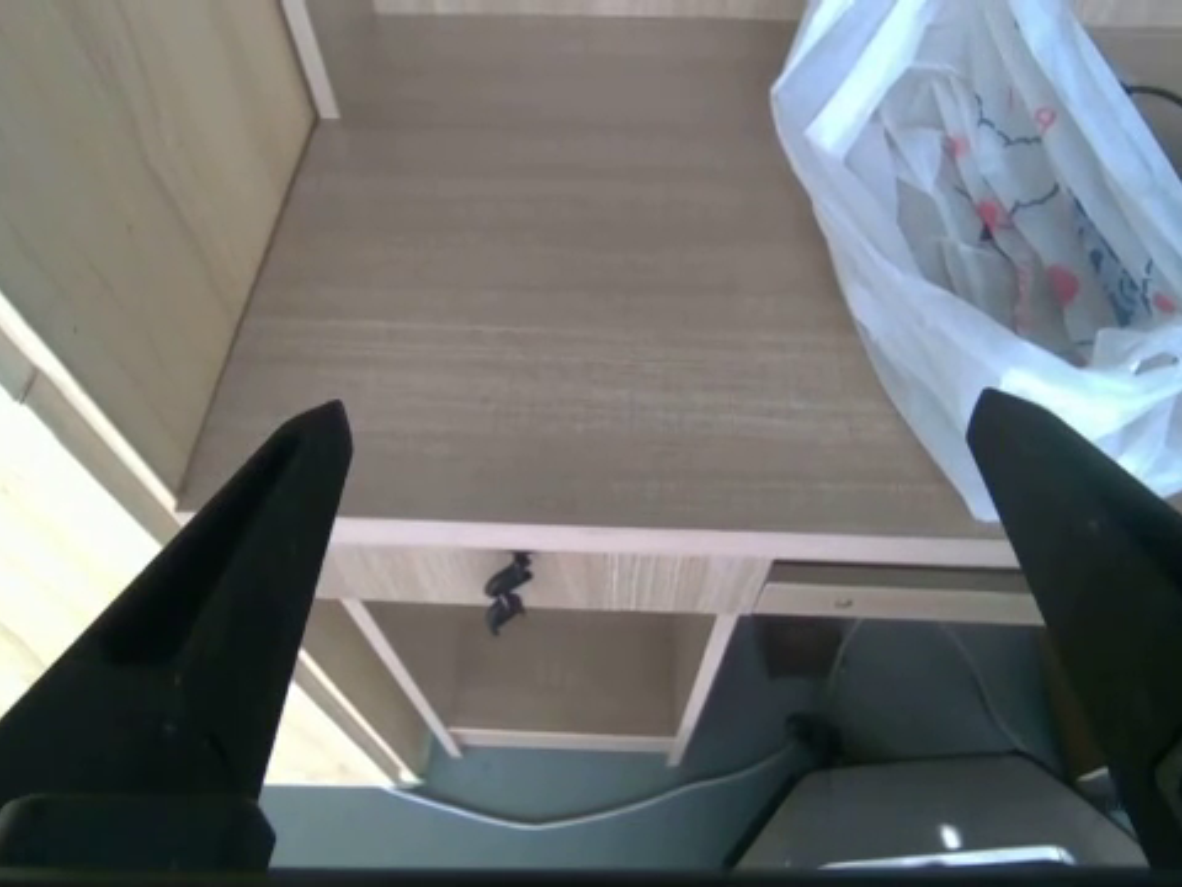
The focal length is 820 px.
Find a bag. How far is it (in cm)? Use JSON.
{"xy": [1028, 267], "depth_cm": 50.0}
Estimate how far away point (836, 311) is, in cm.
49.4
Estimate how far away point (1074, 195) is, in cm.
46.9
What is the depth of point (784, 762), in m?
1.037
